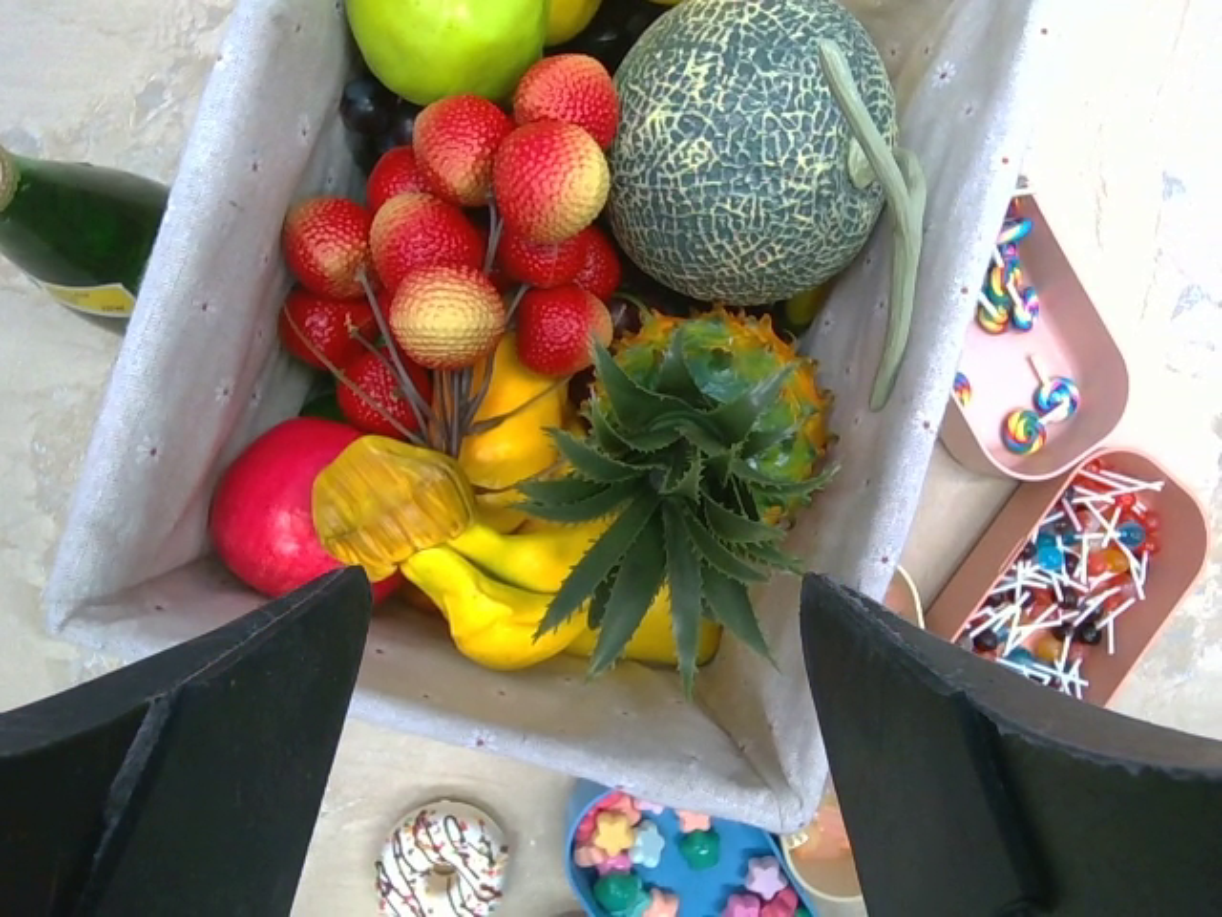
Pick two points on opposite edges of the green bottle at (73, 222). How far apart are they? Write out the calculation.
Actual span ≈ 5.1 cm
Edge pixels: (58, 301), (85, 164)
Apparent span = sqrt((85 - 58)^2 + (301 - 164)^2) = 140 px
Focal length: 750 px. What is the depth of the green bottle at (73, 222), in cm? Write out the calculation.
Depth = focal length * actual span / apparent span = 750 * 5.1 / 140 = 27.3 cm
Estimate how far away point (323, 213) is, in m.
0.26
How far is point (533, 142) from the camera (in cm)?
22.9
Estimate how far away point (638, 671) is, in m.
0.34
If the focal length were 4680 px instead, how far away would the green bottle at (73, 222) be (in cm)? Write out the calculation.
Depth = focal length * actual span / apparent span = 4680 * 5.1 / 140 = 170.5 cm
